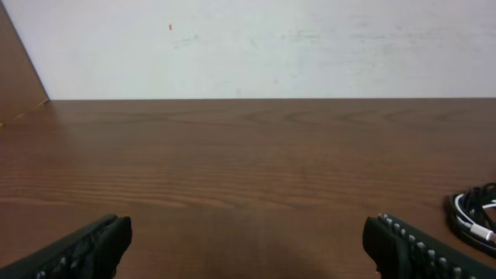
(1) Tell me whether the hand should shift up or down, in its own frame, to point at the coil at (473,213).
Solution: It's down in the gripper's frame.
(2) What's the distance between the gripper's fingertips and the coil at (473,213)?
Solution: That's about 0.320 m.
